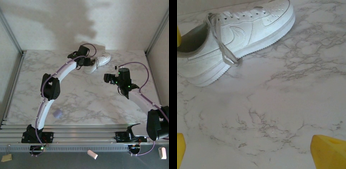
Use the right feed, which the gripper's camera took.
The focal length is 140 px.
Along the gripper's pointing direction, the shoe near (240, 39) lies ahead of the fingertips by 0.211m.
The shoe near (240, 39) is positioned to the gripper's left.
